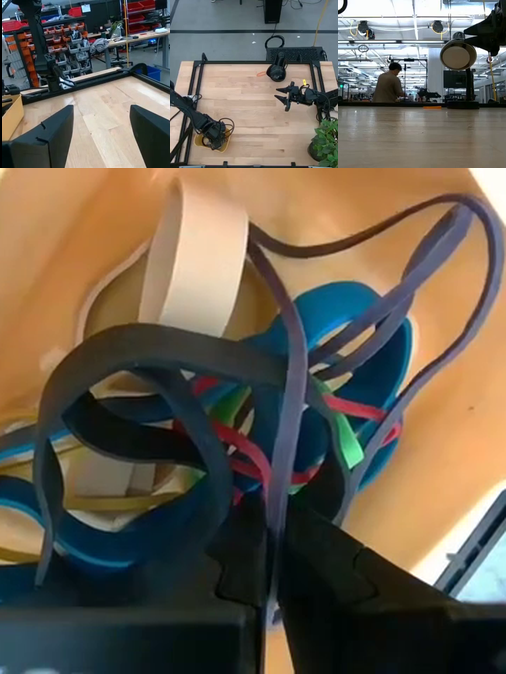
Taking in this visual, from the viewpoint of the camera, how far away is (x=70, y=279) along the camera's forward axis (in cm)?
12.1

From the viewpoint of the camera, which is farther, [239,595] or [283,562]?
[283,562]

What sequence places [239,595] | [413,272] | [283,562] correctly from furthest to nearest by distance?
[413,272] > [283,562] > [239,595]

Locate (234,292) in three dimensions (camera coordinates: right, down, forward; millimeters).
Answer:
(-4, -27, 97)

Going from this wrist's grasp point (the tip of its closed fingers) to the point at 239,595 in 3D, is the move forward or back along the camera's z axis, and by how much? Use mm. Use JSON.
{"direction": "back", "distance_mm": 50}

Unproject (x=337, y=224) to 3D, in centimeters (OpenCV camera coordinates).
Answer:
(2.6, -6.0, 14.1)

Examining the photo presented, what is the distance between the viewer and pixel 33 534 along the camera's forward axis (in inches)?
5.61

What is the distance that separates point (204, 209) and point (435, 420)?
108mm

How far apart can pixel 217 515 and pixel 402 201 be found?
3.72 inches

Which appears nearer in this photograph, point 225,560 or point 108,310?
point 225,560

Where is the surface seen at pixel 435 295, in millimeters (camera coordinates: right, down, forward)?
(57, -39, 147)

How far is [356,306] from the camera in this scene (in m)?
0.116

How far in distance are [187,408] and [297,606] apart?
4.7 centimetres

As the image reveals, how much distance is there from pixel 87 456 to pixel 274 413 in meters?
0.061

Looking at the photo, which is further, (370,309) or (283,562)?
(370,309)

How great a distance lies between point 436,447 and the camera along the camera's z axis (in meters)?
0.158

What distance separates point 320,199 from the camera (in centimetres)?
13.5

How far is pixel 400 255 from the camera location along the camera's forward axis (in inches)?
5.57

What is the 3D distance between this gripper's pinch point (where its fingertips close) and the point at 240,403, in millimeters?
26

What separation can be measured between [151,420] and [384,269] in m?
0.090

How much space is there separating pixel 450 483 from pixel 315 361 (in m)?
0.071

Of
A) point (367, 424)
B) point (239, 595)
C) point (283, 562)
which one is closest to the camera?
point (239, 595)

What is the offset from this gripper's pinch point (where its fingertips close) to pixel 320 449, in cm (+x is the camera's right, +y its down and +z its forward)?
(1.5, -1.2, 1.5)

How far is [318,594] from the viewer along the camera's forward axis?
6.9 cm

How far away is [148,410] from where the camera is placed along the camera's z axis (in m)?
0.114

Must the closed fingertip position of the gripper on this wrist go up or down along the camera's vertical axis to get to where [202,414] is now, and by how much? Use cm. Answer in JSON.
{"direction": "up", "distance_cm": 2.2}

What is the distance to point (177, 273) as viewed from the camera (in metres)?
0.092
